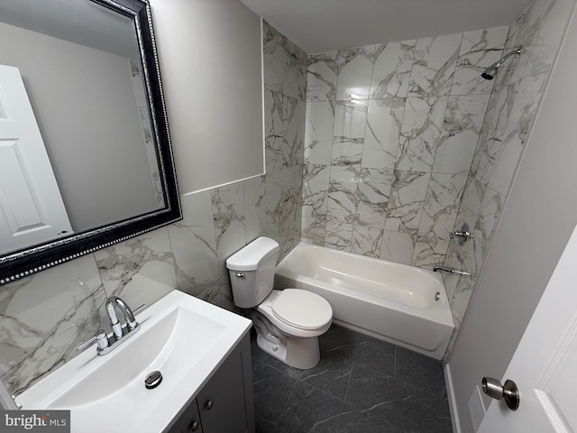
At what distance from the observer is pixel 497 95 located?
1587 mm

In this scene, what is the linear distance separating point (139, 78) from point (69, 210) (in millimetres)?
554

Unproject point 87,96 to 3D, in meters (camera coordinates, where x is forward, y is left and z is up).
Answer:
(0.78, 0.67, 0.40)

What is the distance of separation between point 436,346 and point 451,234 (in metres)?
0.85

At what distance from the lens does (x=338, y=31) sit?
1680mm

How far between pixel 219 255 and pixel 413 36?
7.00ft

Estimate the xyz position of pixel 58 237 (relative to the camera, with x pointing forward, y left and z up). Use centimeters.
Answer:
(75, 74, -7)

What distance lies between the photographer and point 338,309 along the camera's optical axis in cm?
197

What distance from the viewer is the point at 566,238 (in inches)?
27.6

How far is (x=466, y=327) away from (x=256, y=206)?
1.56 m

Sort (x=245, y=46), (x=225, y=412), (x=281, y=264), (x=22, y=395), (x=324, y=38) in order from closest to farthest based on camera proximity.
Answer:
1. (x=22, y=395)
2. (x=225, y=412)
3. (x=245, y=46)
4. (x=324, y=38)
5. (x=281, y=264)

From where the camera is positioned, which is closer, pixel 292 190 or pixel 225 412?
pixel 225 412

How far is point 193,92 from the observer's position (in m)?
1.16

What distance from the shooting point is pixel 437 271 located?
2125 mm

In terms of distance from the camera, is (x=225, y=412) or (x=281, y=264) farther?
(x=281, y=264)

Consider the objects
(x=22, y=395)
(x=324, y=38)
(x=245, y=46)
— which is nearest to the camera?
(x=22, y=395)

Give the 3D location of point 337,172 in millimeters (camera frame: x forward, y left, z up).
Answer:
(2373, -498, 443)

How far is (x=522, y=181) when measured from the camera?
1041 millimetres

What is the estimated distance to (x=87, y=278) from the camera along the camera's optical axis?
2.76 ft

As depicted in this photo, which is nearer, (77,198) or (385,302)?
(77,198)

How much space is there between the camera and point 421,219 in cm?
217

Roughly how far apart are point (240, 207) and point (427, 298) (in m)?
1.90

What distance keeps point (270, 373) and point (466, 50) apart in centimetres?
272
